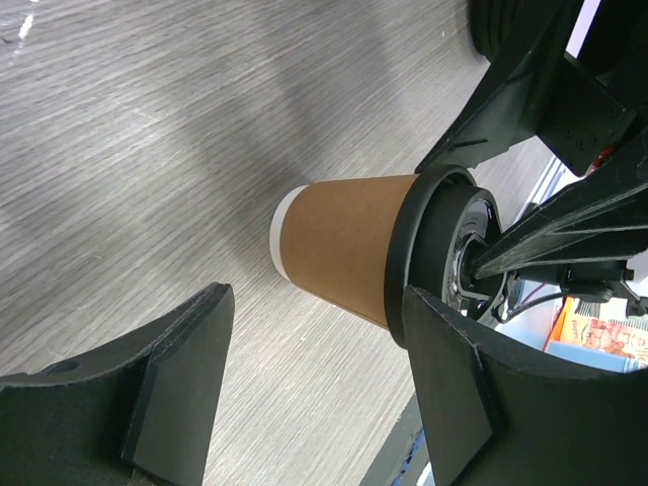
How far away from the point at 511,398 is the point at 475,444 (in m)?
0.022

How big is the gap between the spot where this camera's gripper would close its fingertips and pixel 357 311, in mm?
40

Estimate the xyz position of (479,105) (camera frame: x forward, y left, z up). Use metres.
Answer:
(0.194, -0.076, 0.068)

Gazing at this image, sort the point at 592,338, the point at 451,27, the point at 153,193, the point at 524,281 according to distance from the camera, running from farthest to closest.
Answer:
the point at 592,338
the point at 524,281
the point at 451,27
the point at 153,193

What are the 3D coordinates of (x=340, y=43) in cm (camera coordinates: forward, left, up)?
(24.6, -1.0, 12.6)

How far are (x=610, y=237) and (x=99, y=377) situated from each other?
0.214 m

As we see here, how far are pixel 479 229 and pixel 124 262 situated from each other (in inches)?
6.17

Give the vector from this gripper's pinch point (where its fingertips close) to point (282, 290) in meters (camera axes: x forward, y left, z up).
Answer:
(0.090, 0.022, -0.009)

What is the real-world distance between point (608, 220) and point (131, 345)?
18.9 cm

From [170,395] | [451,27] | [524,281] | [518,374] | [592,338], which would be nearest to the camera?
[518,374]

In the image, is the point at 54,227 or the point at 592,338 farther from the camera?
the point at 592,338

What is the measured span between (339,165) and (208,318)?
16.8 cm

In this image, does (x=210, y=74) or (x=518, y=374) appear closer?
(x=518, y=374)

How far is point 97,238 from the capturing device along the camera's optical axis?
0.157 metres

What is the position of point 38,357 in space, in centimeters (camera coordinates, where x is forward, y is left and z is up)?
(14.7, 10.7, -4.2)

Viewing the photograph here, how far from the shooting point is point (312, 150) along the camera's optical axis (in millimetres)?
241

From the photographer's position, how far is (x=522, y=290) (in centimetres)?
64.9

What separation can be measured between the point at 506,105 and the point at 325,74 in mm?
105

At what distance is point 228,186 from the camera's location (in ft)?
0.654

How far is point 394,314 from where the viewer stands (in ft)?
0.521

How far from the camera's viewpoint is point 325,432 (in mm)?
293

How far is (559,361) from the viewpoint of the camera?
7.9 centimetres

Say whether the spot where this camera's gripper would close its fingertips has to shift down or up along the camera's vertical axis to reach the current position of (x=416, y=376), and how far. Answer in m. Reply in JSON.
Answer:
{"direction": "down", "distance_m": 0.024}

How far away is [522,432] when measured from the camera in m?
0.063

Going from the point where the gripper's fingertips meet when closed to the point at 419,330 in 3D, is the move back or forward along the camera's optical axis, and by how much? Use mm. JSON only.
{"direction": "back", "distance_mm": 24}

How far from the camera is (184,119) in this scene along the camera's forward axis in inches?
6.96

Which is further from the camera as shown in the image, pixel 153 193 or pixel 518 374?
pixel 153 193
